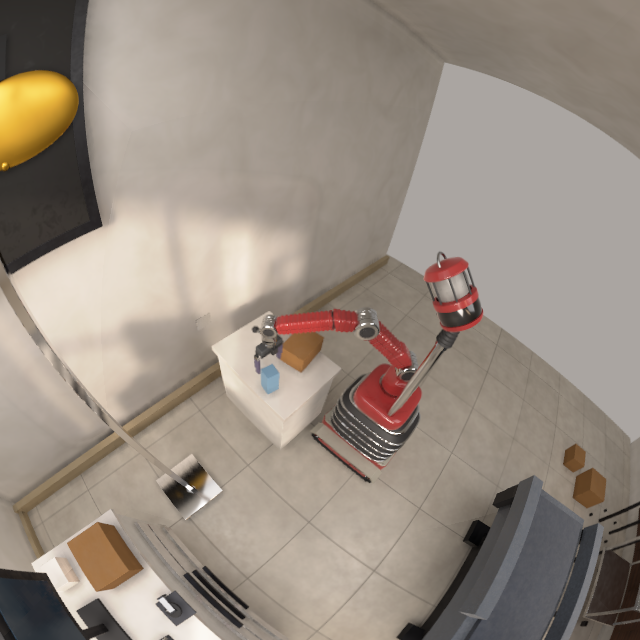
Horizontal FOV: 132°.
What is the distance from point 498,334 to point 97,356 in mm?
4282

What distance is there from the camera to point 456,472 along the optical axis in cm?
192.8

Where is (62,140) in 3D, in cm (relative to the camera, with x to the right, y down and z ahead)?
(-93.0, -64.8, 54.1)

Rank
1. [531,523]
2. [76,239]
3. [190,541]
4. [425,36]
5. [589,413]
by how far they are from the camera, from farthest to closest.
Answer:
[589,413] → [425,36] → [190,541] → [531,523] → [76,239]

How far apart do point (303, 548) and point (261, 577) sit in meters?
0.359

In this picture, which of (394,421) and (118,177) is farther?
(394,421)

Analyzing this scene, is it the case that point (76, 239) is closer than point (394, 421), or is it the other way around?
point (76, 239)

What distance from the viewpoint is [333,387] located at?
94.26 inches

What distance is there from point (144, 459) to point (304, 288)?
2.126 metres

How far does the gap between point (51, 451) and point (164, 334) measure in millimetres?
1305

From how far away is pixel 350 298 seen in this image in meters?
3.285

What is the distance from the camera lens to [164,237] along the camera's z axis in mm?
1277

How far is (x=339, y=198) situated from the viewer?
90.74 inches

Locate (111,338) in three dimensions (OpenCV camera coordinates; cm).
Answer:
(-121.3, 10.8, 130.5)

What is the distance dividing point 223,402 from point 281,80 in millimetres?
2309

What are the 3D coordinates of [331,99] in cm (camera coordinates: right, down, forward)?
(7.9, -150.9, 149.2)

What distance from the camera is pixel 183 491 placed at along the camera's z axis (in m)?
1.522

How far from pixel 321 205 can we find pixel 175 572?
8.495 feet

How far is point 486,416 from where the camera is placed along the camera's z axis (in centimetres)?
235.9

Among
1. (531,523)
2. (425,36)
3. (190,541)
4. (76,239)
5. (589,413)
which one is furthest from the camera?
(589,413)

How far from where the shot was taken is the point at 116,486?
55.42 inches

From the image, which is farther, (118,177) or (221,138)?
(221,138)

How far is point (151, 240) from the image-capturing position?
122.1 cm
